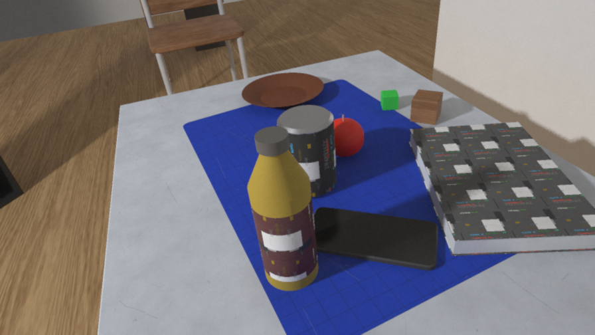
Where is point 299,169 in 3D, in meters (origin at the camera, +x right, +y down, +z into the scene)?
(0.002, 0.002, 0.365)

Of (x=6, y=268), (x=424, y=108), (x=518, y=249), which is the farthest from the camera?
(x=6, y=268)

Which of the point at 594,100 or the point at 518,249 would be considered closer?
the point at 518,249

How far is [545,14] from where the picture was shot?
0.734 meters

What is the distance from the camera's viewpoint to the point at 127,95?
2548mm

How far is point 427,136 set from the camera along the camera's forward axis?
60.1cm

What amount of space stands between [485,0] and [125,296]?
0.894m

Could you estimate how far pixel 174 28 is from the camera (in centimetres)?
201.4

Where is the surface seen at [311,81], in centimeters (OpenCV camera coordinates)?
(3.0, -18.3, 84.2)

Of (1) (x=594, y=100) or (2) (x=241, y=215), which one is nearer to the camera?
(2) (x=241, y=215)

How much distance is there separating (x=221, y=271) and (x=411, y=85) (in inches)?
22.18

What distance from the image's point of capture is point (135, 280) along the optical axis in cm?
45.6

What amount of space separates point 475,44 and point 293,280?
2.552 feet

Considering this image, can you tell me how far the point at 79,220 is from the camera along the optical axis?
1.546 metres

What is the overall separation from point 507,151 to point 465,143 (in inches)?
2.15

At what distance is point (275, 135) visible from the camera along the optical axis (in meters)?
0.346

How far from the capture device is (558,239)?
424mm

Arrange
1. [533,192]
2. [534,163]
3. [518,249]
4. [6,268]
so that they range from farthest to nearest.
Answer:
1. [6,268]
2. [534,163]
3. [533,192]
4. [518,249]

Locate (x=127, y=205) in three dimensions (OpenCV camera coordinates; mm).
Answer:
(-247, 55, 573)

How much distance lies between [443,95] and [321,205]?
392 millimetres

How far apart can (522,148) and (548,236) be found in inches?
6.84

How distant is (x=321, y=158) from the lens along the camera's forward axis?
1.667 feet
